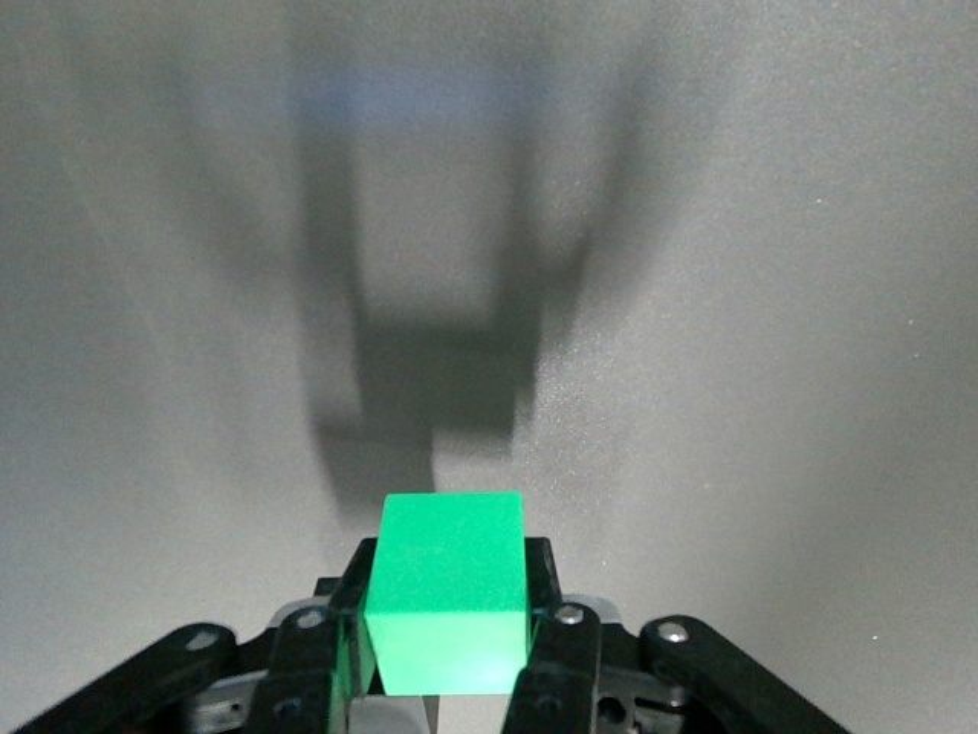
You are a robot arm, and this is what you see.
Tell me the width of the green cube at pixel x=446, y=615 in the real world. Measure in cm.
Looks like 3.4 cm.
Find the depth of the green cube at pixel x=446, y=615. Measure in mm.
I'd say 123 mm.
